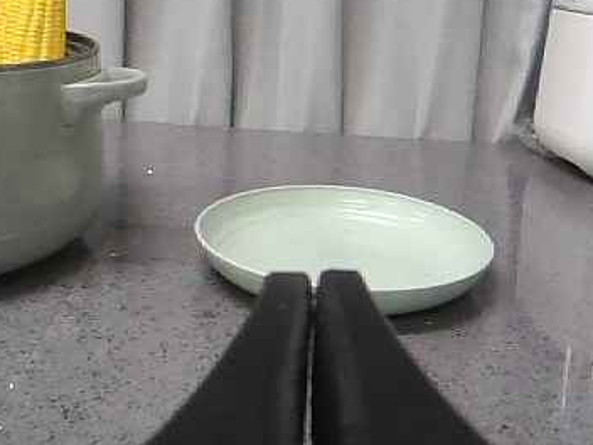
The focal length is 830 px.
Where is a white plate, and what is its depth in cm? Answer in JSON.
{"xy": [420, 251], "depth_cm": 57.9}
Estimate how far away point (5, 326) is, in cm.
45.7
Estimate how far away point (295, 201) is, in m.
0.639
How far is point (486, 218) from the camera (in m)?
0.698
